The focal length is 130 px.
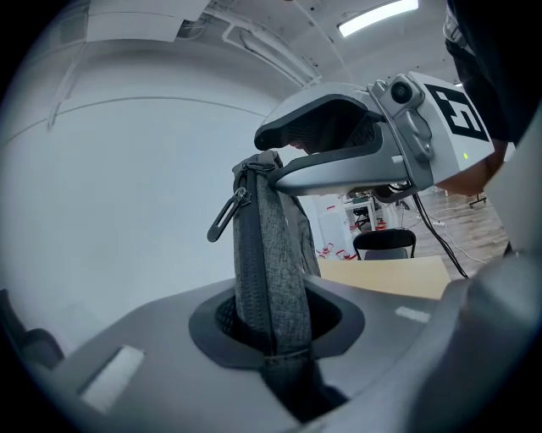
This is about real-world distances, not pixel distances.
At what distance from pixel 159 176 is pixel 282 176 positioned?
0.772 metres

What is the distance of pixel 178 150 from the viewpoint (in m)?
0.607

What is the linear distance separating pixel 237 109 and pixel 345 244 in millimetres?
1832

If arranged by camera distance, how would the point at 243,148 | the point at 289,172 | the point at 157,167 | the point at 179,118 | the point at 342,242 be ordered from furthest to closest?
the point at 342,242 → the point at 243,148 → the point at 179,118 → the point at 157,167 → the point at 289,172

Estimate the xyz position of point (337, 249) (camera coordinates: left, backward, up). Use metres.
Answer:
(-0.808, -1.466, -0.452)

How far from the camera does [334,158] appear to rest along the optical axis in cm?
7.2

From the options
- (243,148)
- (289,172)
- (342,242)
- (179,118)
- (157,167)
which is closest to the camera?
(289,172)

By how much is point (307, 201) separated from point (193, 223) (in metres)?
1.204

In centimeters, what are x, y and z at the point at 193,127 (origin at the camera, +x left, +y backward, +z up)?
(52.5, -67.4, 57.7)

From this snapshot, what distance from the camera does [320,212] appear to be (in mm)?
1532

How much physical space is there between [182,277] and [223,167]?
71.0 cm

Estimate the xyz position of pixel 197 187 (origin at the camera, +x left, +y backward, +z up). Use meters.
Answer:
(0.435, -0.674, 0.155)

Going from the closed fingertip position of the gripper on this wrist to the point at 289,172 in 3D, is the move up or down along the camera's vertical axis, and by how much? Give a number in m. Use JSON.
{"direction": "up", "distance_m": 0.079}

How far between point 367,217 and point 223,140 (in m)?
3.476

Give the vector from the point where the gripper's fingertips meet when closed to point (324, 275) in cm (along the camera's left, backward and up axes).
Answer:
(-23.1, -42.1, -23.0)

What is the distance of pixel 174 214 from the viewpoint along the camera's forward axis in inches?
22.53

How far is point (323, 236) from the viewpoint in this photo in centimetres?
155.8

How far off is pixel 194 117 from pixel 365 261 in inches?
52.38

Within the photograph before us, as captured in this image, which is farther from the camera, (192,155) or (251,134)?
(251,134)

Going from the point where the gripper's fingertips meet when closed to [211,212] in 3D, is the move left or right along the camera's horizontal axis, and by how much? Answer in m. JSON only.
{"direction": "left", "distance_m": 0.370}

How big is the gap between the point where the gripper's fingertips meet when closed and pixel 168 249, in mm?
682

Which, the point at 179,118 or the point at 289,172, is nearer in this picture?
the point at 289,172

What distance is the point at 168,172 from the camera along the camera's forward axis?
56.8cm

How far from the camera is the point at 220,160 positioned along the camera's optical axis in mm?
794

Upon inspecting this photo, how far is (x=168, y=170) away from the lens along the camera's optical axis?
1.849 ft

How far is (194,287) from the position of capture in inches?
22.40

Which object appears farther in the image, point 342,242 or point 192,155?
point 342,242
